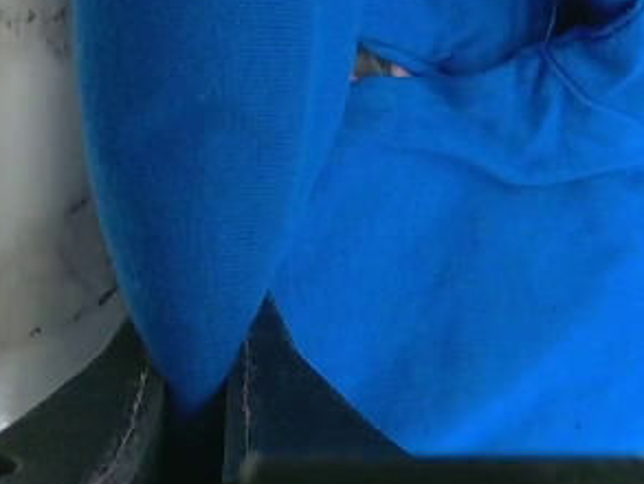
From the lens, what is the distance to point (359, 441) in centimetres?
8.3

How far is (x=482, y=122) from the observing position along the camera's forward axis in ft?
0.581

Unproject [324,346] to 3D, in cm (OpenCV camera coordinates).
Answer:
(0.0, 2.1, 17.6)

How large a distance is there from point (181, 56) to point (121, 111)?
0.41 inches

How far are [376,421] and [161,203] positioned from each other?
0.309 ft

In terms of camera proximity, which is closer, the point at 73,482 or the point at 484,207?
the point at 73,482

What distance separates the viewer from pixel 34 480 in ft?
0.228

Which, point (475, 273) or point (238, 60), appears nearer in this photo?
point (238, 60)

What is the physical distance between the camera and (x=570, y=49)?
170mm

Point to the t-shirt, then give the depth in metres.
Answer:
[218, 73], 0.111 metres

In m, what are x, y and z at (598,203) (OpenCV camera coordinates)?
(0.061, -0.009, 0.197)

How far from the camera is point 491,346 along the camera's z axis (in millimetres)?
191

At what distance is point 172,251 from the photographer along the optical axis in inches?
4.16

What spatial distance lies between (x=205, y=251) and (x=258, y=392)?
0.020 metres

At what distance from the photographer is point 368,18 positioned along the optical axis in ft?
0.550

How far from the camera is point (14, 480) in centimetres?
7.0

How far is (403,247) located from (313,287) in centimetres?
2.1

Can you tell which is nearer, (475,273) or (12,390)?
(12,390)
